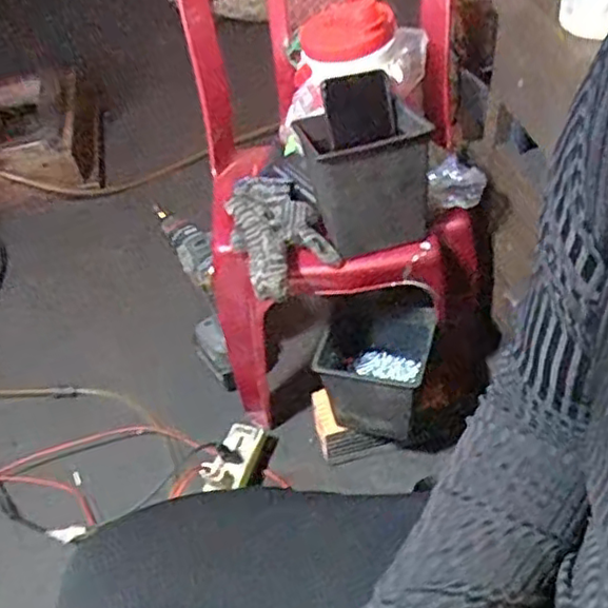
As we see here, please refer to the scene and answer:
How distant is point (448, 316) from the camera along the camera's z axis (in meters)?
0.846

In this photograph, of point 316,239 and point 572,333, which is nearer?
point 572,333

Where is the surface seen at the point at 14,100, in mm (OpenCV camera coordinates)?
(-734, -515, 1756)

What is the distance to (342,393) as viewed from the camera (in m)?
0.881

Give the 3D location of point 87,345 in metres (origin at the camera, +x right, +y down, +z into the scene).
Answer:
(-0.413, 0.079, 1.319)

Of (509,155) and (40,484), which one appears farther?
(40,484)

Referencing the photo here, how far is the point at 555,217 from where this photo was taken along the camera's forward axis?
306 millimetres

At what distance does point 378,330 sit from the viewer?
35.72 inches

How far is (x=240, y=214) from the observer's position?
0.817m

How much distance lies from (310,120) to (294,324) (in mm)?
375

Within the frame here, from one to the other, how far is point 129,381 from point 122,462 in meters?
0.428

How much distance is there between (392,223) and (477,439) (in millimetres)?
378

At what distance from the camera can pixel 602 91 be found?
258 millimetres

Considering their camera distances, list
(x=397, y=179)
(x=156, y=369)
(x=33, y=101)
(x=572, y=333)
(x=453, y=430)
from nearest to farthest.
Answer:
(x=572, y=333), (x=397, y=179), (x=453, y=430), (x=156, y=369), (x=33, y=101)

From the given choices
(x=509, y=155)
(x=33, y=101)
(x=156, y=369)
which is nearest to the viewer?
(x=509, y=155)

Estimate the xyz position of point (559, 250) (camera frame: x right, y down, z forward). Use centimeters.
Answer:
(11.6, -2.4, 31.0)

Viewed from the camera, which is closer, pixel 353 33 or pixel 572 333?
pixel 572 333

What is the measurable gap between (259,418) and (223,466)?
11.0cm

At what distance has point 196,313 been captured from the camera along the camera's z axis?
4.659 feet

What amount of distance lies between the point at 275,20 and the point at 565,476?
0.774 metres

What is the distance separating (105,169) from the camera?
4.882ft

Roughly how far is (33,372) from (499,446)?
42.20 inches

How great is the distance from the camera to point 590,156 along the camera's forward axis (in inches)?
10.50
